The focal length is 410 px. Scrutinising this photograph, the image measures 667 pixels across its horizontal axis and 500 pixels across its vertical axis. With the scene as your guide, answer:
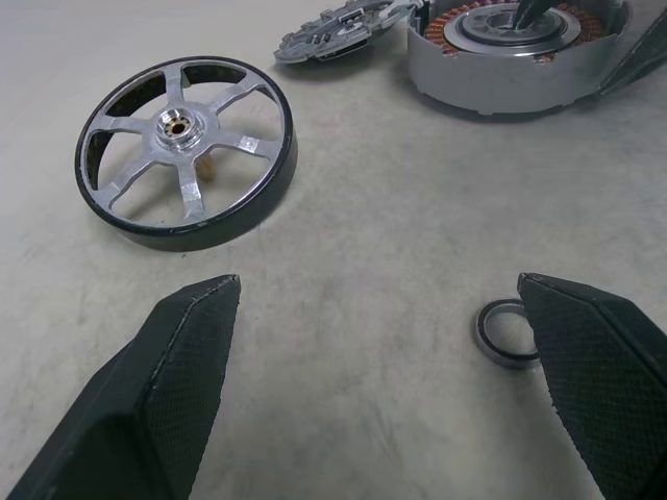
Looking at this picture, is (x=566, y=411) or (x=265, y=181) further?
(x=265, y=181)

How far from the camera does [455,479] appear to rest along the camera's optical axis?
0.306ft

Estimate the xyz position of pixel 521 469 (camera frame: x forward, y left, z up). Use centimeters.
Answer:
(9.3, -4.3, -5.0)

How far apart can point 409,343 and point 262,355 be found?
42 millimetres

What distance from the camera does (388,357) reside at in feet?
0.375

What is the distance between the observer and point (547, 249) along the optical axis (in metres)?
0.130

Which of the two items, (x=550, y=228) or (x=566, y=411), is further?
(x=550, y=228)

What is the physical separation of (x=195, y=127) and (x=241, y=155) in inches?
1.16

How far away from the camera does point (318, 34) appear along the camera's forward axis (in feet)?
0.668

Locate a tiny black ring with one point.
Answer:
(505, 330)

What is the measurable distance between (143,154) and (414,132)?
0.109 meters

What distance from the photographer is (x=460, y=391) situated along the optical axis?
106 mm

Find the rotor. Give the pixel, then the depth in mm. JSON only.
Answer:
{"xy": [187, 151], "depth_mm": 142}

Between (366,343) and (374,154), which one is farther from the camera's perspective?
(374,154)

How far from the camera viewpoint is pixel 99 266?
14.6 centimetres

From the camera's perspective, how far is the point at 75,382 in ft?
0.387

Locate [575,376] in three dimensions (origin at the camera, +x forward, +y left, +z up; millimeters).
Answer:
(76, -45, -23)

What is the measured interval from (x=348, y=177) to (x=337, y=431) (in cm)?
9.7

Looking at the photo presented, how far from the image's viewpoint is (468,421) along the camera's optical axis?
3.99 inches
